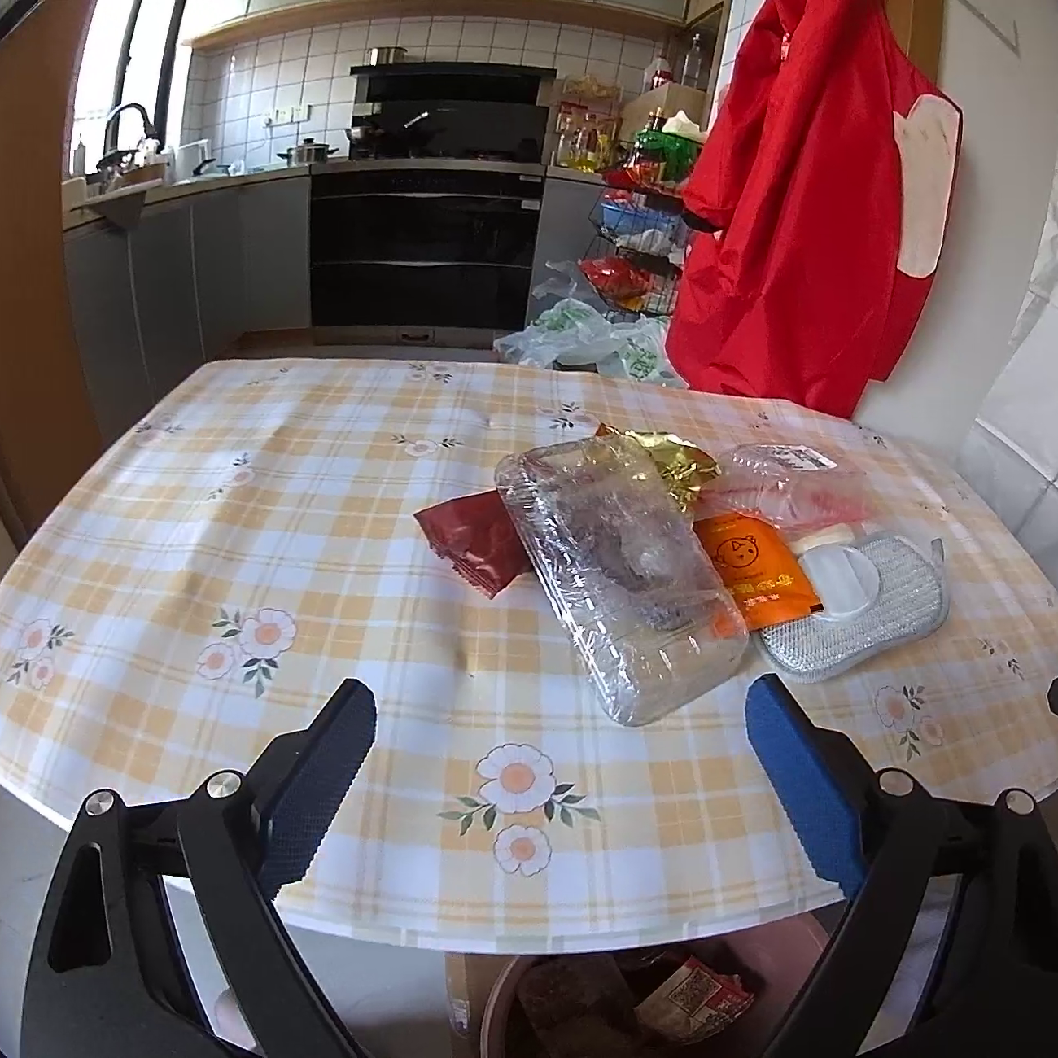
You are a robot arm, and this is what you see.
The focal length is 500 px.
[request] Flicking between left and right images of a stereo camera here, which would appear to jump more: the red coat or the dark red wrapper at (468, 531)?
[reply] the dark red wrapper
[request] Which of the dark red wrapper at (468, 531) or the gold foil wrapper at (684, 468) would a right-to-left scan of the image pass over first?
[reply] the gold foil wrapper
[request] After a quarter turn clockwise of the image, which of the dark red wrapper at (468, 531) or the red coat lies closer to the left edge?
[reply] the dark red wrapper
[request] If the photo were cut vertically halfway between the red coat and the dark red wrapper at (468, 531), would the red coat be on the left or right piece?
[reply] right
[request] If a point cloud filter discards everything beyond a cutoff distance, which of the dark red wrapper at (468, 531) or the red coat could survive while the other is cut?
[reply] the dark red wrapper
